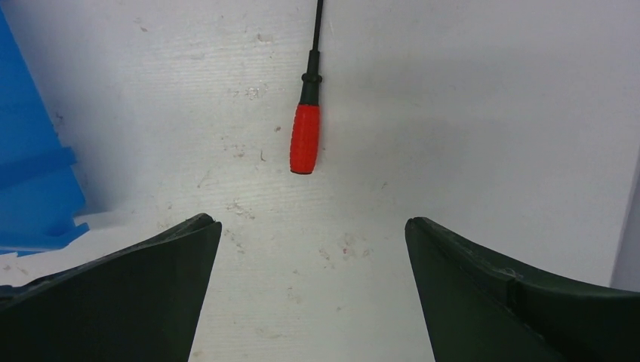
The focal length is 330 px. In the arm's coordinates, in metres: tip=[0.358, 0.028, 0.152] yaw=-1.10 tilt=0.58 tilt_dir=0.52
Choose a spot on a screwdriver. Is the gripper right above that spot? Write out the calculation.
Screwdriver: pixel (305, 137)
Where the gripper would land: (318, 158)
Error right in the image ≈ -0.010 m
Error up in the image ≈ 0.018 m
Image right, in the arm's axes = (cos(yaw), sin(yaw)) = (cos(-1.10), sin(-1.10)) = (0.454, -0.891)
Image up, in the arm's axes = (-sin(yaw), cos(yaw)) = (0.891, 0.454)
Move = error right × image right + error up × image up = -0.010 × (0.454, -0.891) + 0.018 × (0.891, 0.454) = (0.011, 0.017) m
Target = tip + move = (0.358, 0.028) + (0.011, 0.017) = (0.369, 0.045) m
Distance to move = √(0.011² + 0.017²) = 0.02025 m
Lined up (within 0.02 m)? 0.02025 ≥ 0.02, so no
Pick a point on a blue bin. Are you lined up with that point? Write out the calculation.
Blue bin: pixel (41, 194)
Where the gripper would land: (318, 158)
Error right in the image ≈ -0.216 m
Error up in the image ≈ -0.023 m
Image right, in the arm's axes = (cos(yaw), sin(yaw)) = (cos(-1.10), sin(-1.10)) = (0.454, -0.891)
Image up, in the arm's axes = (-sin(yaw), cos(yaw)) = (0.891, 0.454)
Move = error right × image right + error up × image up = -0.216 × (0.454, -0.891) + (-0.023) × (0.891, 0.454) = (-0.119, 0.182) m
Target = tip + move = (0.358, 0.028) + (-0.119, 0.182) = (0.239, 0.210) m
Distance to move = √((-0.119)² + 0.182²) = 0.217 m
Lined up (within 0.02 m)? 0.217 ≥ 0.02, so no
